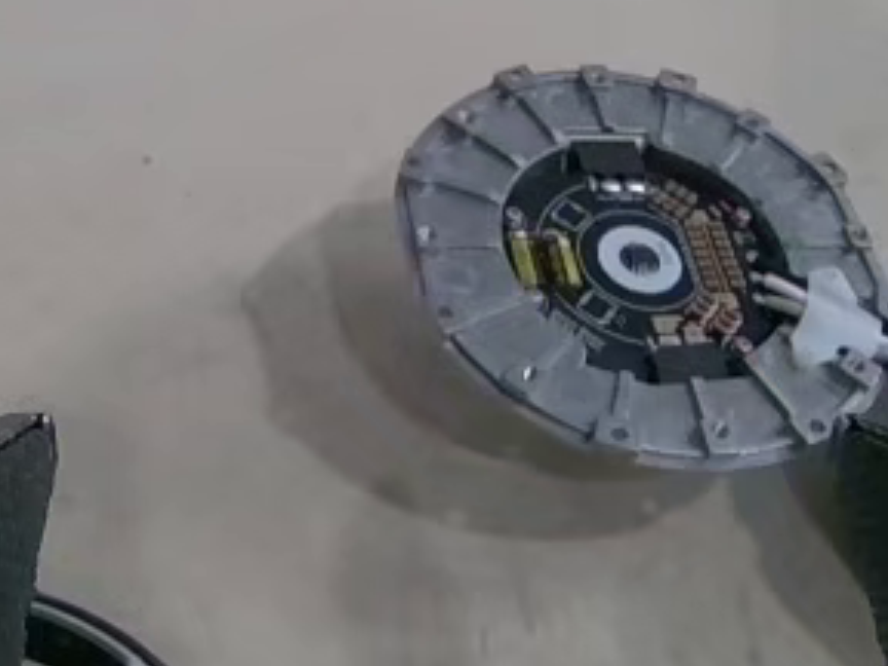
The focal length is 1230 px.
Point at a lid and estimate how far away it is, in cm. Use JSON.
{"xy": [636, 260], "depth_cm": 20.2}
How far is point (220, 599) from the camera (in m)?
0.184
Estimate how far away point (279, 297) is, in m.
0.230
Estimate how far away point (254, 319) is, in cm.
22.6
